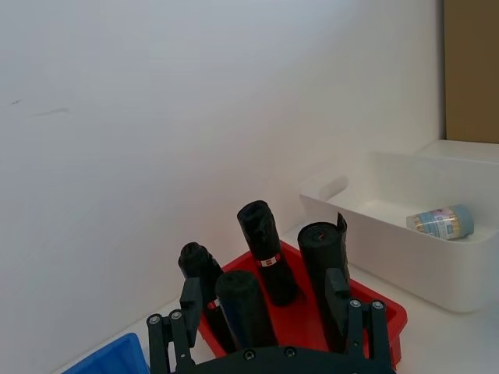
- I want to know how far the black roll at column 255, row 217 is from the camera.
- about 39.0 centimetres
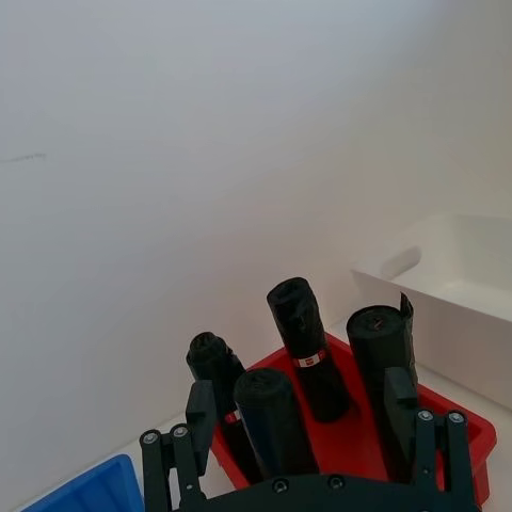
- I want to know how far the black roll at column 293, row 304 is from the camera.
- about 39.4 centimetres
